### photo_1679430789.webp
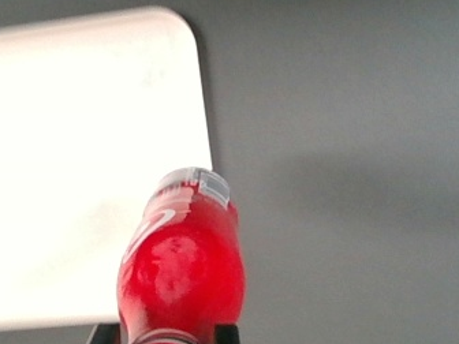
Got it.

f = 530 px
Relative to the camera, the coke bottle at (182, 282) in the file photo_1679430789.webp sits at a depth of 17.4 centimeters.
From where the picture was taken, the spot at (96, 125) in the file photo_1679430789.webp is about 45.3 centimeters away.
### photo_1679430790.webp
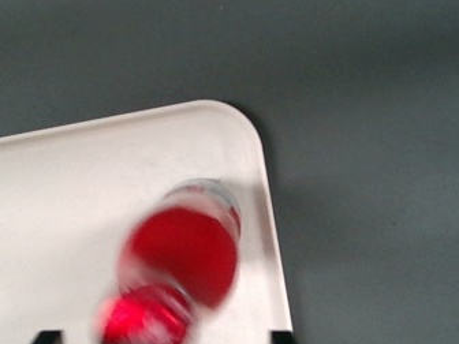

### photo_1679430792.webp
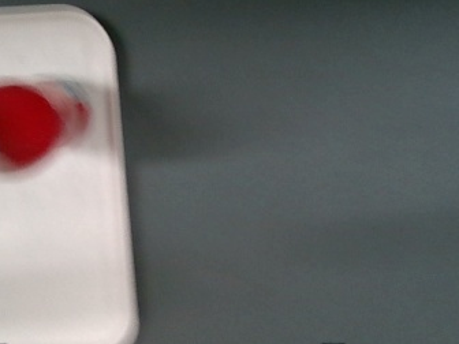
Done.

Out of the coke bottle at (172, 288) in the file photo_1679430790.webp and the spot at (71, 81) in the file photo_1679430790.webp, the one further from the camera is the spot at (71, 81) in the file photo_1679430790.webp.
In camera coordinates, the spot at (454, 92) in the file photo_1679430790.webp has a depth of 32.4 centimeters.
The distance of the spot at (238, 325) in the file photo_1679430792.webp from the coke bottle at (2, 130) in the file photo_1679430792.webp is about 25.9 centimeters.
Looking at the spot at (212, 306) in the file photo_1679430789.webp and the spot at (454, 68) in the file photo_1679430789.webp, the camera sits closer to the spot at (212, 306) in the file photo_1679430789.webp.
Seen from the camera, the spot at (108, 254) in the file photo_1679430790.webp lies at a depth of 33.0 centimeters.
